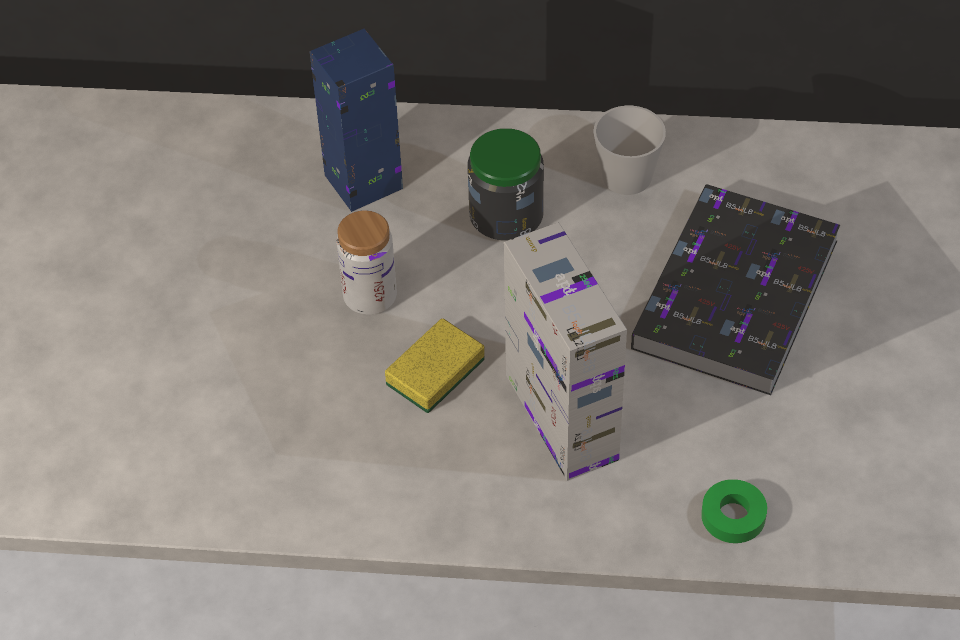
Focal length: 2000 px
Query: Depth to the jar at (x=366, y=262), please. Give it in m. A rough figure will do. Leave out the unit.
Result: 2.2
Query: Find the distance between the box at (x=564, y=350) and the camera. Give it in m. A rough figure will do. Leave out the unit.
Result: 2.0
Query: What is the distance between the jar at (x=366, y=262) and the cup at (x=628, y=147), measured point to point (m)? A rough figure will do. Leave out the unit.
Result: 0.4
